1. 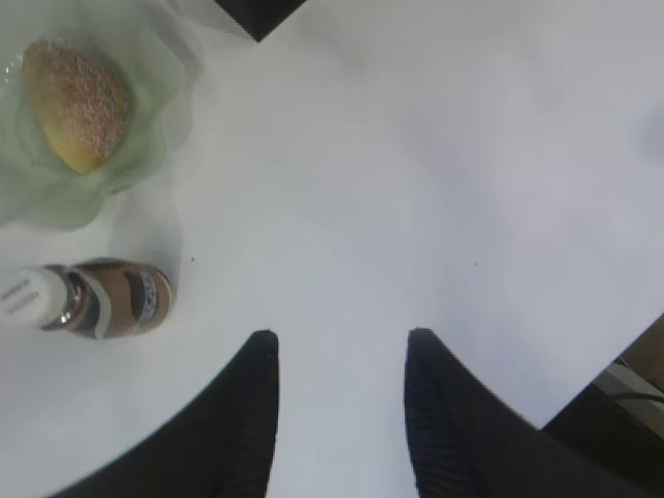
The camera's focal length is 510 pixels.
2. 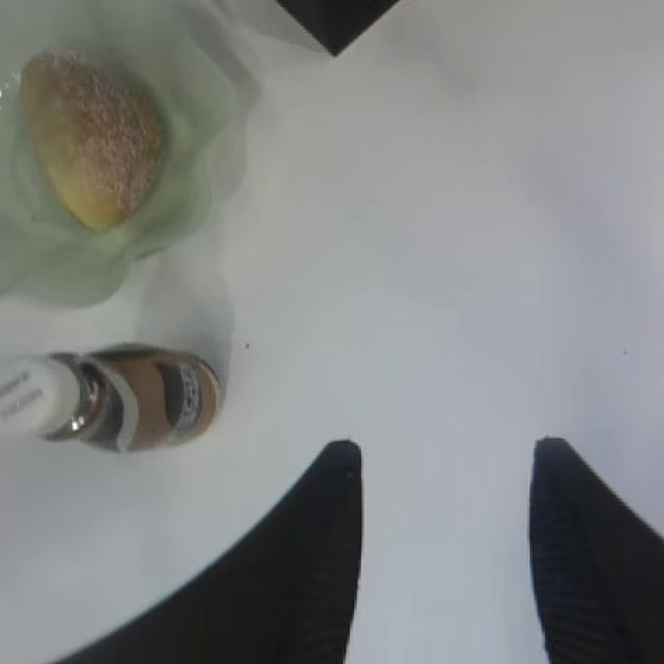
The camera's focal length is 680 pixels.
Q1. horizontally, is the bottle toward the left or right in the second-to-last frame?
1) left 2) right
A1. 1

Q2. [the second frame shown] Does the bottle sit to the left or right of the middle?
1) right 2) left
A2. 2

